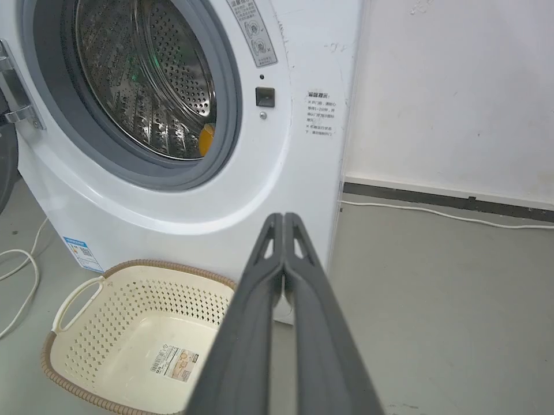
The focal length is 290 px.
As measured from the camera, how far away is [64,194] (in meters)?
0.53

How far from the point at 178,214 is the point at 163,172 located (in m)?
0.08

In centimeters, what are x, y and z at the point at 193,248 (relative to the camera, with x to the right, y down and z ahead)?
(-15.2, 7.4, 51.3)

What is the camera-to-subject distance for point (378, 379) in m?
0.53

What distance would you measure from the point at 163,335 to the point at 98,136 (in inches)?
16.46

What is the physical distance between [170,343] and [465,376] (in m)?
0.58

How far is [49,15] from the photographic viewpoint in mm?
374

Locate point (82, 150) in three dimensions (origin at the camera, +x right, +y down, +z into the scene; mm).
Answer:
(-331, -98, 472)

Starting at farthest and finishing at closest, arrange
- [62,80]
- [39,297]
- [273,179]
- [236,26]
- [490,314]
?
[39,297] > [490,314] > [62,80] > [273,179] > [236,26]

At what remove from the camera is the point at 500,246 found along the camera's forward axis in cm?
76.9

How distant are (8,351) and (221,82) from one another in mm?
727

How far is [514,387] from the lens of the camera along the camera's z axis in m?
0.50

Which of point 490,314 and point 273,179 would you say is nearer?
point 273,179

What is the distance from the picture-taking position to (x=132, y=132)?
544mm

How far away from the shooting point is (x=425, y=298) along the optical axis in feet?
2.15

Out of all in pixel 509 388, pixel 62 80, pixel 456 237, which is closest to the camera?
pixel 62 80

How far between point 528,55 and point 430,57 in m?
0.21

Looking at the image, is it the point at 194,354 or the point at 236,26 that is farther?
the point at 194,354

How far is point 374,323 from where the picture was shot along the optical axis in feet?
2.02

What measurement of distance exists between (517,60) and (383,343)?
716mm

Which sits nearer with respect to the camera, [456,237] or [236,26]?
[236,26]

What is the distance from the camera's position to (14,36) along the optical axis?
37.9cm

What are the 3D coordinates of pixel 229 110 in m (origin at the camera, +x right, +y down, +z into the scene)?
(-0.059, -0.122, 0.349)
